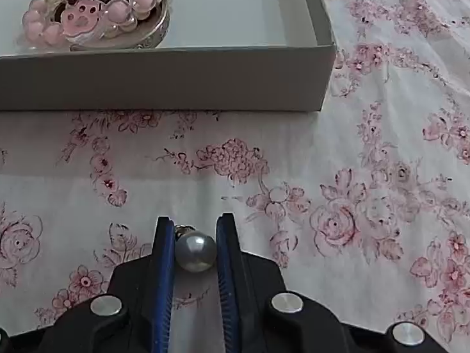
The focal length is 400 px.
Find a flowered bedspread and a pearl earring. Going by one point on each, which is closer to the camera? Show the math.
Flowered bedspread: pixel (453, 162), depth ≈ 14.0 cm
Pearl earring: pixel (194, 250), depth ≈ 11.8 cm
Compare the depths: 11.8 < 14.0
Closer: pearl earring
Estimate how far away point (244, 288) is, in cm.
8.1
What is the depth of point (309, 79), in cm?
14.4
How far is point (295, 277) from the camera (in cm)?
11.7
